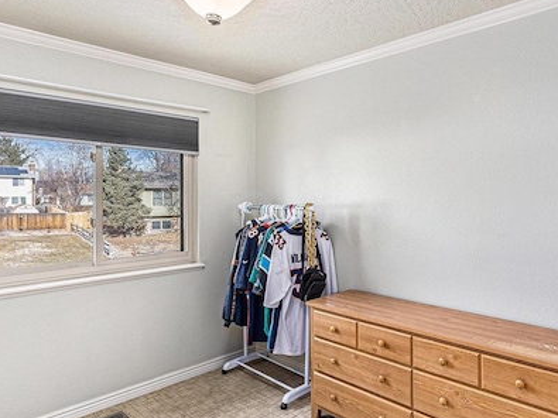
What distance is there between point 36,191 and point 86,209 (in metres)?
0.33

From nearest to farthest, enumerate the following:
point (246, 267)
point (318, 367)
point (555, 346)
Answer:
1. point (555, 346)
2. point (318, 367)
3. point (246, 267)

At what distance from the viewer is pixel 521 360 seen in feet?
5.84

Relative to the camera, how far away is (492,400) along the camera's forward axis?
1881 millimetres

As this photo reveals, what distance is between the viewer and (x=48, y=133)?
2809mm

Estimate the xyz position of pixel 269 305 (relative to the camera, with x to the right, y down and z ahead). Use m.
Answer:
(-0.06, 0.68, 3.01)

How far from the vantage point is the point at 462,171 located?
2441mm

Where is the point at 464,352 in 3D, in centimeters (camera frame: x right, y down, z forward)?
(90, 69, 199)

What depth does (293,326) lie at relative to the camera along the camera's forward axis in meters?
3.06

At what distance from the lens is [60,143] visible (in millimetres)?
2949

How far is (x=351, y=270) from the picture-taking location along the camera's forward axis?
10.2 ft

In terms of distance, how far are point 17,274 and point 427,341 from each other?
8.17ft

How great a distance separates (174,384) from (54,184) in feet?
5.64

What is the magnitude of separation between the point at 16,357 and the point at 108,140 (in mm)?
1482

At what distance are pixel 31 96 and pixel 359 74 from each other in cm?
212

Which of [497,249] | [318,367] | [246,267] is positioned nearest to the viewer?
[497,249]

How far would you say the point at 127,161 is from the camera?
10.7 ft

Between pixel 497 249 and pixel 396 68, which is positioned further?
pixel 396 68

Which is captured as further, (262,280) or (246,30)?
(262,280)

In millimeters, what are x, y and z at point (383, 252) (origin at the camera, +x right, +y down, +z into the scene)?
(724, 295, 2872)

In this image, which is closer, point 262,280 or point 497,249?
point 497,249

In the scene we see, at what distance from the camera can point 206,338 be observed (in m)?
3.60

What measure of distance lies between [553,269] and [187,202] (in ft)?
8.64
